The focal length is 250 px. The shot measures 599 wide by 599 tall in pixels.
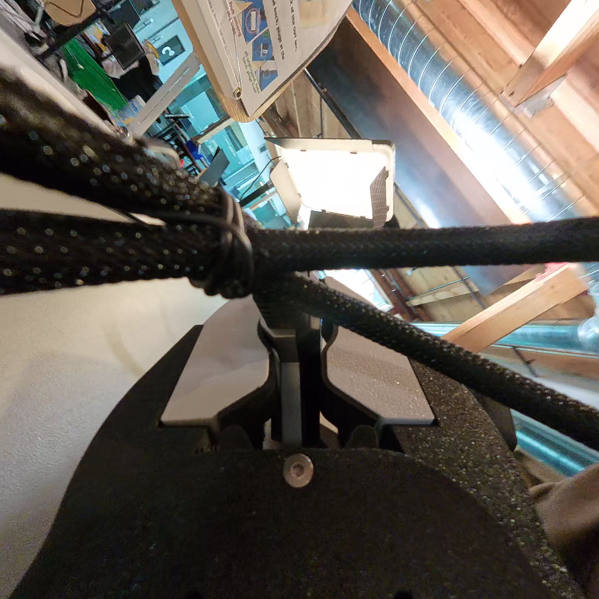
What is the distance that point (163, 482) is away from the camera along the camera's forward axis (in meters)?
0.048

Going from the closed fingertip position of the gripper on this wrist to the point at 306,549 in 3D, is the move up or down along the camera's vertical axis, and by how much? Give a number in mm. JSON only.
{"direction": "down", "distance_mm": 50}

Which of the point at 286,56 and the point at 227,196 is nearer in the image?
the point at 227,196

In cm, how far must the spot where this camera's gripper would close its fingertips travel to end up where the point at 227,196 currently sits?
9.1

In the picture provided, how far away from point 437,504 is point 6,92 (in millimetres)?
89

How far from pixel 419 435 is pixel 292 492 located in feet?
0.106

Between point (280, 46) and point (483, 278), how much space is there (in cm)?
221.8

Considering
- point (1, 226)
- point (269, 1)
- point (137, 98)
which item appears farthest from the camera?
point (137, 98)

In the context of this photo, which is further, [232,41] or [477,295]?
[477,295]

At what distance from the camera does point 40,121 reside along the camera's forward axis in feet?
0.110

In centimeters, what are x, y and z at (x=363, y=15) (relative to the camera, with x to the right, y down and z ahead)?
(46.0, -204.5, 181.1)

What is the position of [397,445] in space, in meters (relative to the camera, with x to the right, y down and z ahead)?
(0.023, 0.034, 0.058)

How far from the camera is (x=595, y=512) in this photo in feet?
0.681

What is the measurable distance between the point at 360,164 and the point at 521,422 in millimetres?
3601

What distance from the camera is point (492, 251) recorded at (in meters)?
0.052

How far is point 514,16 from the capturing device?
5.662 feet

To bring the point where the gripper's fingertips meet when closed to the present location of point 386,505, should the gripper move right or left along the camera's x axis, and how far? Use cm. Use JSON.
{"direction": "right", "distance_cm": 1.6}

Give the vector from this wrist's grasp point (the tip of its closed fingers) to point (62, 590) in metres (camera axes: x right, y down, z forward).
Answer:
(-0.034, 0.052, -0.107)

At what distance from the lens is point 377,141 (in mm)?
492

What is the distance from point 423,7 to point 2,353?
322.4cm

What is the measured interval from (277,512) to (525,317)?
2264 mm

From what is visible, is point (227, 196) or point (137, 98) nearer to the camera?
point (227, 196)

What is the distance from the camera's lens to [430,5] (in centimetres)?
200.1

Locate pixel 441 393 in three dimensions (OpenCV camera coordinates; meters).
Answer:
(0.039, 0.026, 0.069)

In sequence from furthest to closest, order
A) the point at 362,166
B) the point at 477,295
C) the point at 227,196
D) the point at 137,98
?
the point at 477,295 > the point at 137,98 > the point at 362,166 > the point at 227,196

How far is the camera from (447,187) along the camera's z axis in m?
2.074

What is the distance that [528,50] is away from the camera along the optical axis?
1.760 metres
